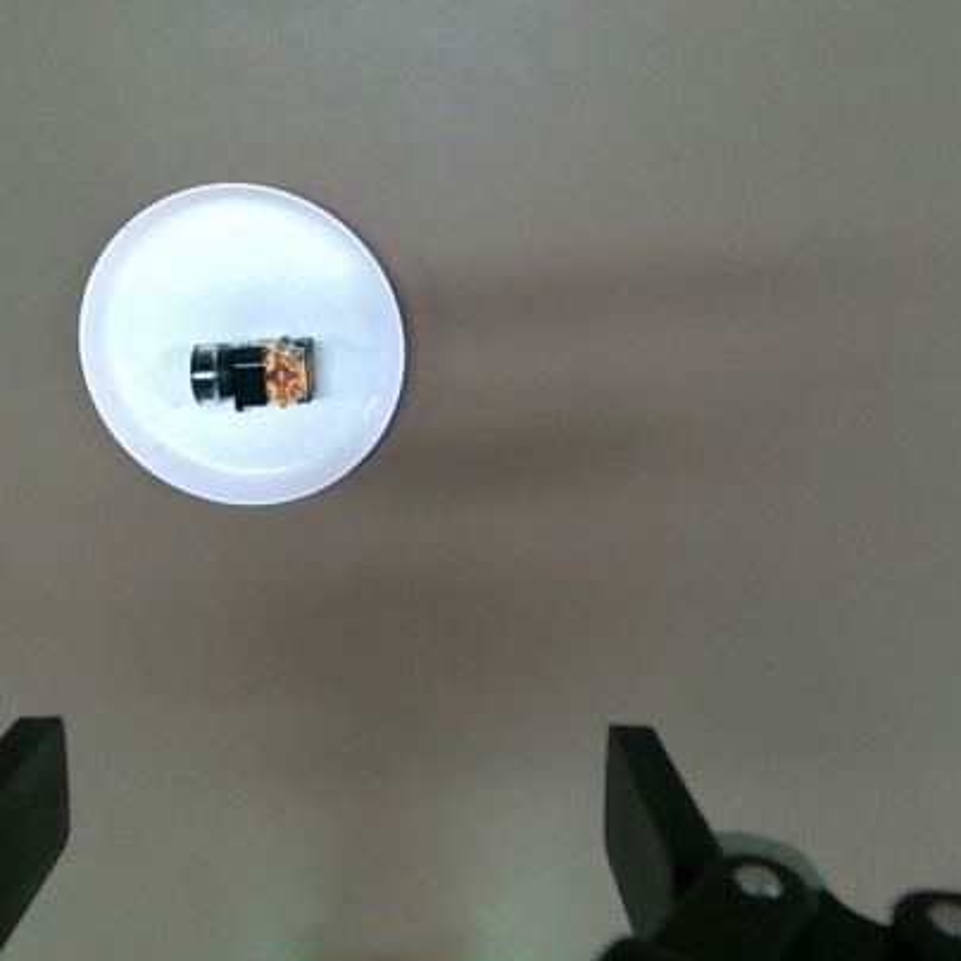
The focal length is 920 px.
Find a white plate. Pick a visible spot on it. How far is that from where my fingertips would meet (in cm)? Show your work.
Where the fingertips would meet: pixel (345, 748), depth ≈ 16.4 cm
White plate: pixel (222, 260), depth ≈ 50.9 cm
Ahead = object depth − fingertip depth = 50.9 − 16.4 = 34.5 cm
Right of the fingertips ≈ -9.1 cm
Down from the fingertips ≈ -14.4 cm
Distance = √(ahead² + right² + down²) = √(34.5² + (-9.1)² + (-14.4)²) = 38.5 cm
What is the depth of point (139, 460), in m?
0.535
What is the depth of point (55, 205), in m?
0.515
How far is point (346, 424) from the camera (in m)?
0.526
